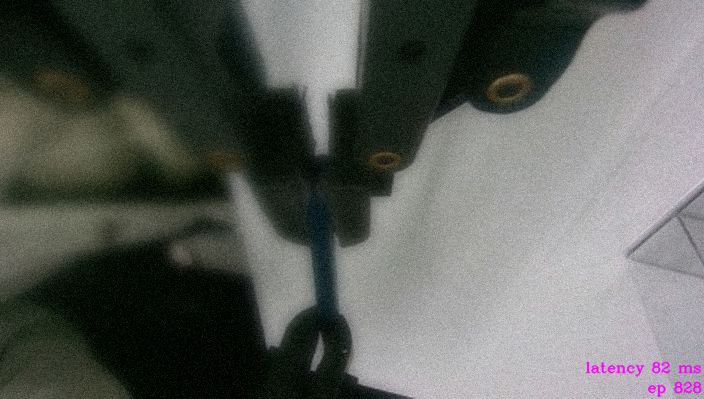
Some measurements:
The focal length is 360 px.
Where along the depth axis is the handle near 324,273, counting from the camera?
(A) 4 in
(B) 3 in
A
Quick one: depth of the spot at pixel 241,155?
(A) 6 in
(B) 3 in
B
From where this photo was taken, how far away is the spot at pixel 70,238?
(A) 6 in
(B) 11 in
B
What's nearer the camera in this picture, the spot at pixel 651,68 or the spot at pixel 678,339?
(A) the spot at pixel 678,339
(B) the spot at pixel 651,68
B
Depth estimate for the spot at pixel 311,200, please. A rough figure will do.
4 in
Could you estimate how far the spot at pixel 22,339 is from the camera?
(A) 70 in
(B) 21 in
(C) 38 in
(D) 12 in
D
